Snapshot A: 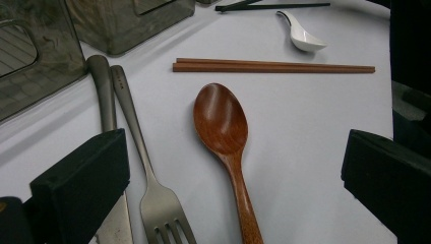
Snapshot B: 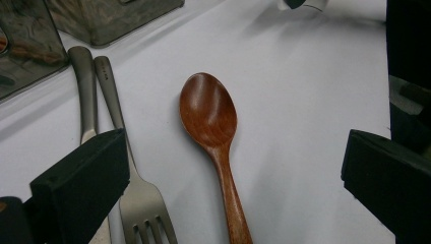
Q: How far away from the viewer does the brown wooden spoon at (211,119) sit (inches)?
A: 6.2 in
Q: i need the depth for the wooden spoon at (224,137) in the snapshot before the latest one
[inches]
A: 6.4 in
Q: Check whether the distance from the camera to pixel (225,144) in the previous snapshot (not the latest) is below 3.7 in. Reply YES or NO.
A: NO
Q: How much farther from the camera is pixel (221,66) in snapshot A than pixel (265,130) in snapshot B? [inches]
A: 2.2 in
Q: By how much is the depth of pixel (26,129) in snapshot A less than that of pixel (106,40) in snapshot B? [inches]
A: 2.1 in
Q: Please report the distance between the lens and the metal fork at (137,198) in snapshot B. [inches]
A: 4.9 in
